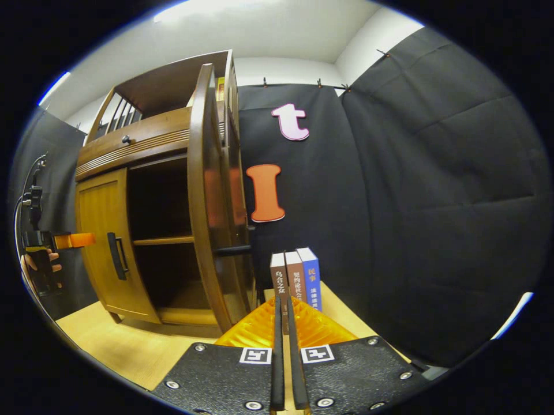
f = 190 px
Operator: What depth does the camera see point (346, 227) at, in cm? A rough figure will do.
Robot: 98 cm
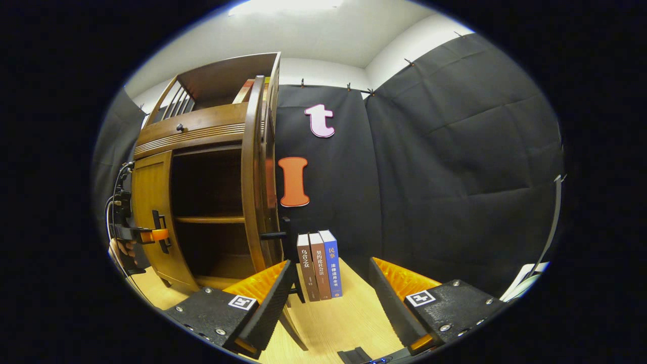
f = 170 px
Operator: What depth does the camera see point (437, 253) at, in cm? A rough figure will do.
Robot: 61 cm
